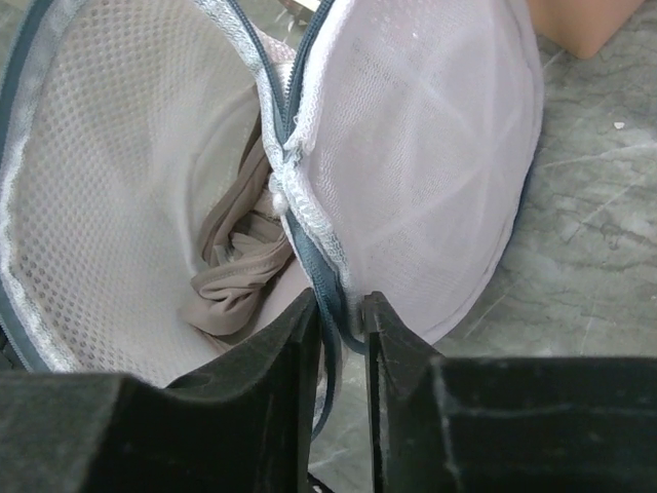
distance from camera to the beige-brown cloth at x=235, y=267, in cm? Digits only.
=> 23.4
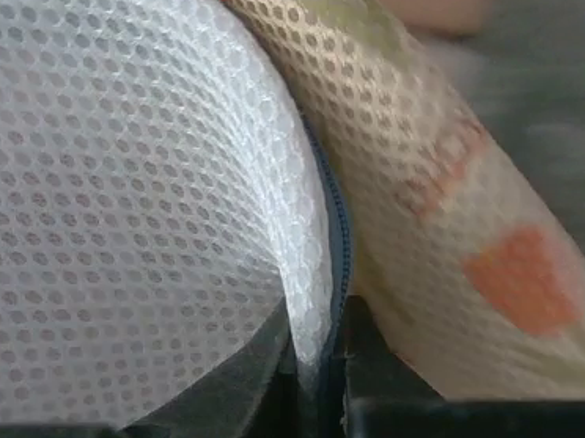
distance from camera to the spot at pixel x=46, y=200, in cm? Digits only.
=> 13.8
